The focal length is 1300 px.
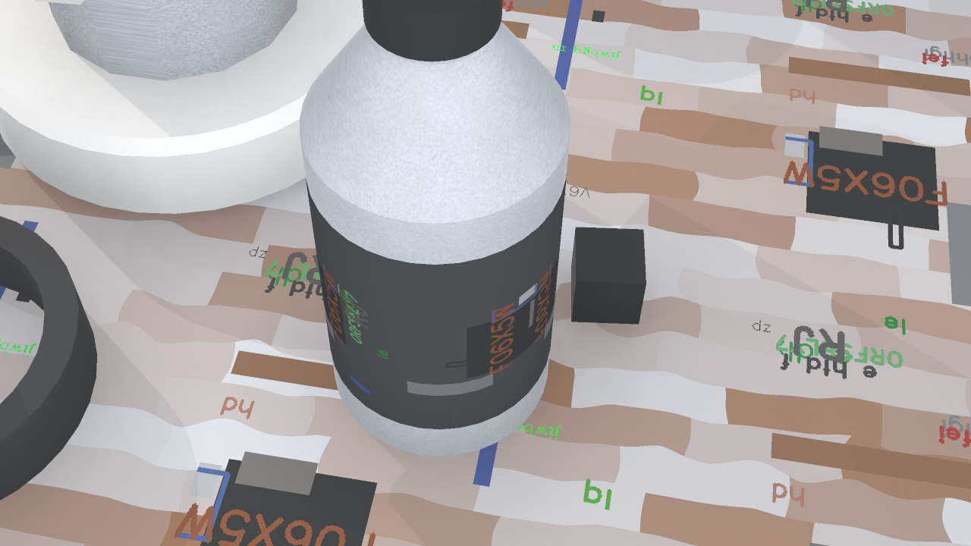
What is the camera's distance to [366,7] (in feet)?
0.893

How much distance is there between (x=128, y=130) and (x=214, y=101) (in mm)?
28

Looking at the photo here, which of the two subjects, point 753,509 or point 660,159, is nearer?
point 753,509

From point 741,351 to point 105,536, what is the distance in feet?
0.628

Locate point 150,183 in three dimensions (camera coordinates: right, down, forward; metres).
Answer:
(-0.105, -0.028, 0.407)

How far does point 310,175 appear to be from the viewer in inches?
11.91

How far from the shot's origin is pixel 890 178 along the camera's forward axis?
437mm

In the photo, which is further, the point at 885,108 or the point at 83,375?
the point at 885,108

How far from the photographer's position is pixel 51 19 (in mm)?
428

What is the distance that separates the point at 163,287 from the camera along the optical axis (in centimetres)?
40.5

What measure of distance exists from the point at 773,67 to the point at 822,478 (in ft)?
0.546

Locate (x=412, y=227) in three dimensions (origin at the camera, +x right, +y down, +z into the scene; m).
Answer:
(-0.016, -0.010, 0.290)

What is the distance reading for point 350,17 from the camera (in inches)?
16.95

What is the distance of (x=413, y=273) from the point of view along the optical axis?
30.3cm

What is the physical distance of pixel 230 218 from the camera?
1.387 feet

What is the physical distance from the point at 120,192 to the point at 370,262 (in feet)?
0.463

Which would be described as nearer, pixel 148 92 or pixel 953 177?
pixel 148 92
